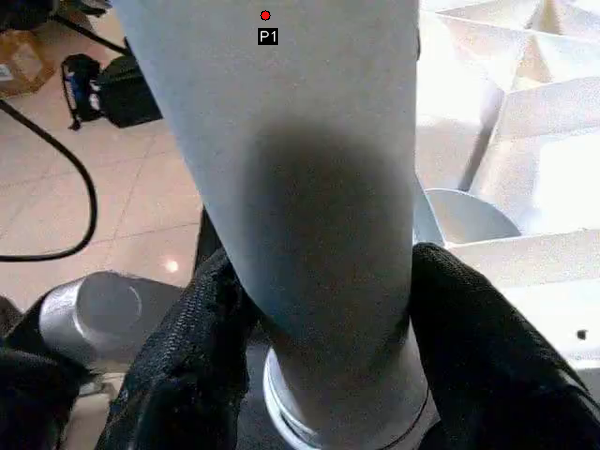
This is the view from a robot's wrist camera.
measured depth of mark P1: 47 mm
